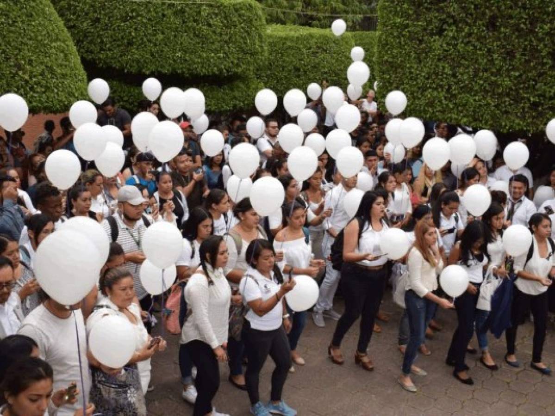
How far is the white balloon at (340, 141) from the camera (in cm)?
729.7
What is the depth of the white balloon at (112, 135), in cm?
671.1
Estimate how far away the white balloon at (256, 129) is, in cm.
871.1
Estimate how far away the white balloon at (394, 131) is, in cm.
759.4
